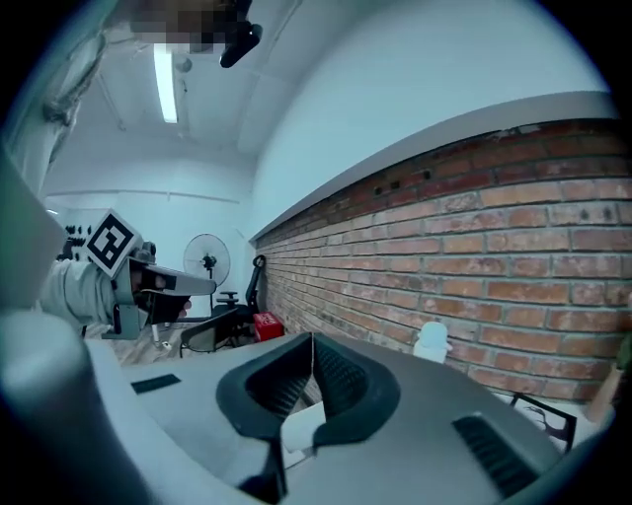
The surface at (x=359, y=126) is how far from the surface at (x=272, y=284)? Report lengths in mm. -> 1515mm
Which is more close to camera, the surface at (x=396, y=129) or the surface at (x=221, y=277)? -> the surface at (x=396, y=129)
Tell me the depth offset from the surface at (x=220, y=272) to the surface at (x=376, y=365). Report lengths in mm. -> -1956mm
